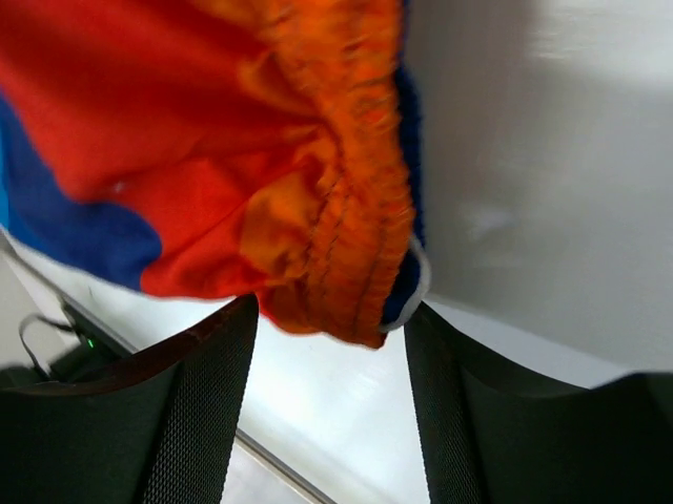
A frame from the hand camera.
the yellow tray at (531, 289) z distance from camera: No yellow tray in this image
the gathered orange waistband at (326, 210) depth (from camera): 11.6 centimeters
